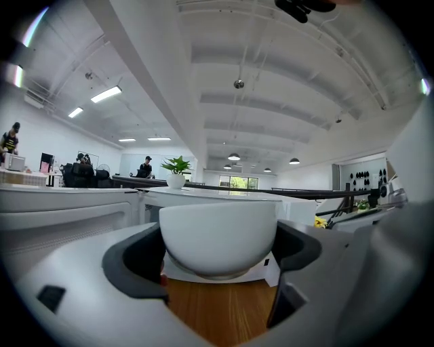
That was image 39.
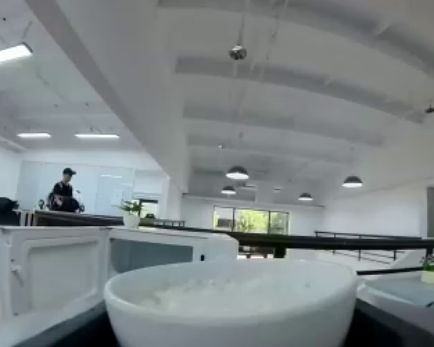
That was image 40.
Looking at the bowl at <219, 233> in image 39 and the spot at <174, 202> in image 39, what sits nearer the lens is the bowl at <219, 233> in image 39.
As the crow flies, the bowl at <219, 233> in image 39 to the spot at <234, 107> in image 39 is 3.88 meters.
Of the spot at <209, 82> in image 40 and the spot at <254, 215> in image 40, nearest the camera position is the spot at <209, 82> in image 40.
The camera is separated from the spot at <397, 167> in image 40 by 4.45 meters.
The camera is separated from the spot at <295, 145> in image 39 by 4.66 meters.
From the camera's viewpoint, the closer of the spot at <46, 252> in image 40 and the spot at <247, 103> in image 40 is the spot at <46, 252> in image 40.
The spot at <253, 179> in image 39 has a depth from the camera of 5.96 meters.
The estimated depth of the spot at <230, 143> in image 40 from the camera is 5.81 meters.
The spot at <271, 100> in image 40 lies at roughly 4.21 meters from the camera.
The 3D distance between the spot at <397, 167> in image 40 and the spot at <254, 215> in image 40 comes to 4.30 meters.
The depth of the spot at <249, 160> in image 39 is 6.05 meters.
